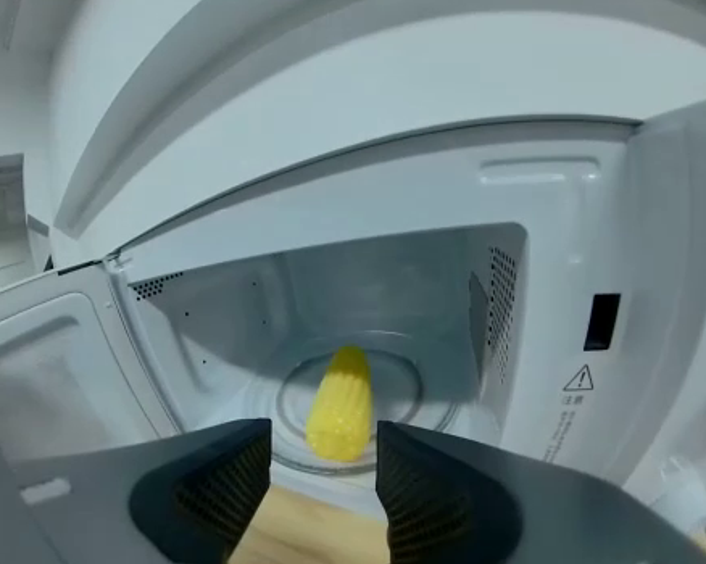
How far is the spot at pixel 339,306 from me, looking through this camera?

From where the picture was taken, the spot at pixel 339,306 is about 412 mm away.

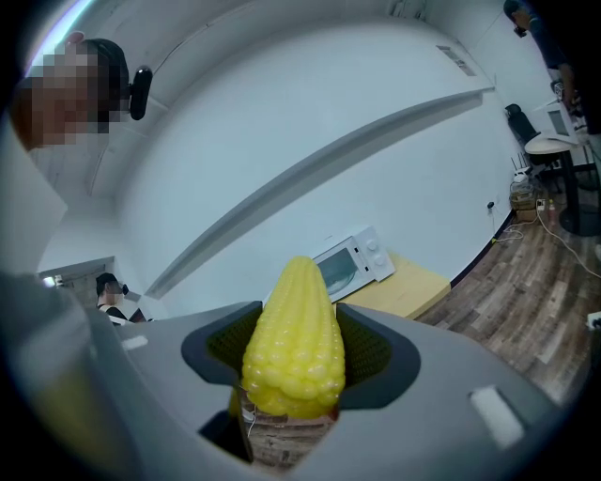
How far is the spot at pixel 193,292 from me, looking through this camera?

From where the picture was taken, the spot at pixel 193,292 is about 1239 mm away.

